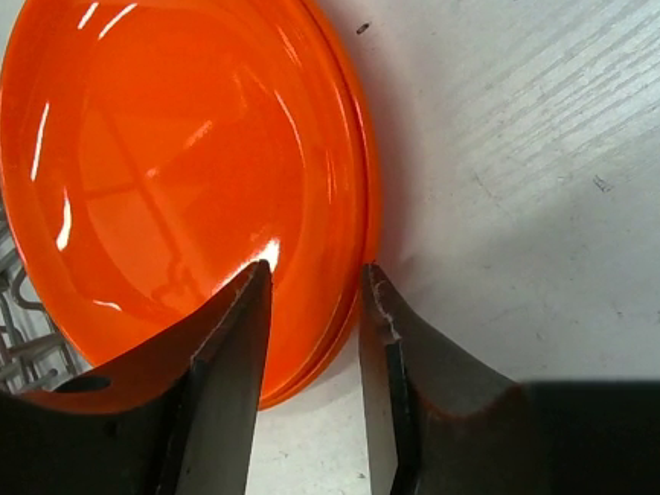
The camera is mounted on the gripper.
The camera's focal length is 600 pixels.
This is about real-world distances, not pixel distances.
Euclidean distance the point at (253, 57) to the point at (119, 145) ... 7 cm
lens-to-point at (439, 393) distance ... 7 cm
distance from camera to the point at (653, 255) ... 13 cm
